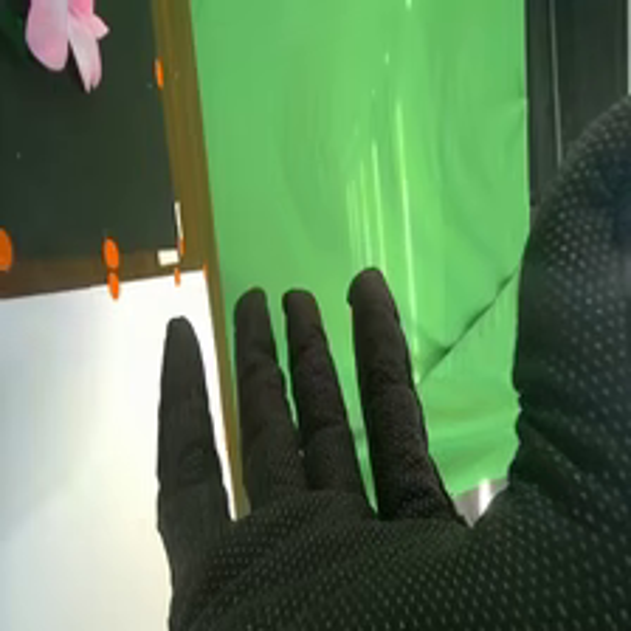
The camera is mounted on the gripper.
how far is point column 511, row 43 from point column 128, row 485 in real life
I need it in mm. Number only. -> 1845
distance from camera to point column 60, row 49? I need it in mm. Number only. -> 217
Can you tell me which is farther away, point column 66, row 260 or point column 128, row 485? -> point column 128, row 485
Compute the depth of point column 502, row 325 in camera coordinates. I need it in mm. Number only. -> 1630
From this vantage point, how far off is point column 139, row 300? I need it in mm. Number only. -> 294
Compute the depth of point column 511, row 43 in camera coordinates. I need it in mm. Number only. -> 1514
